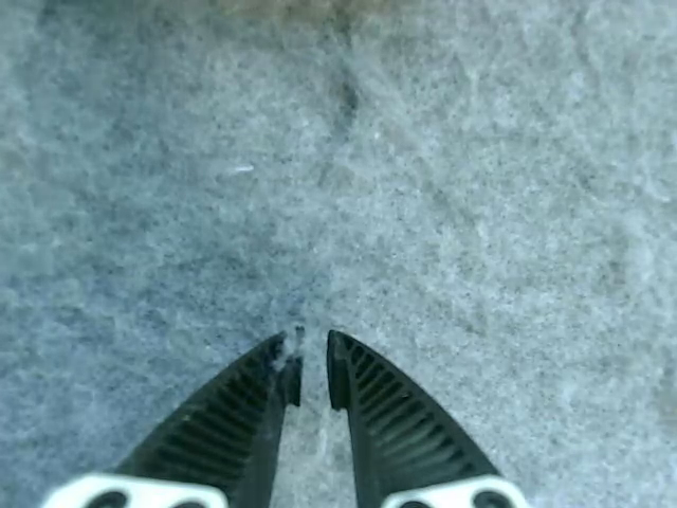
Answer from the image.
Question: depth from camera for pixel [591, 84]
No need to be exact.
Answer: About 15 cm.

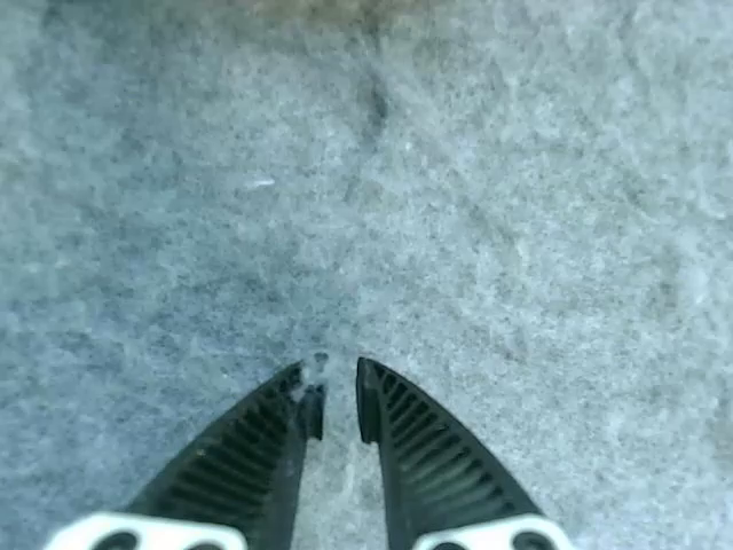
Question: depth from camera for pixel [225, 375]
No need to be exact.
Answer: About 13 cm.

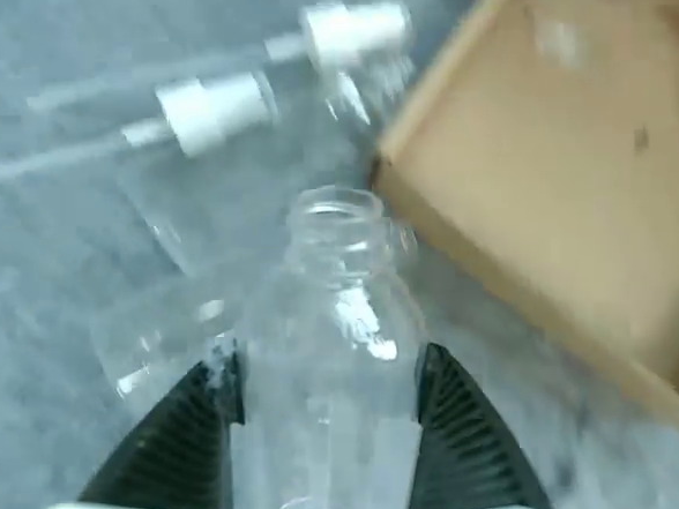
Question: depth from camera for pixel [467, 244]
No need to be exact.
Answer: About 18 cm.

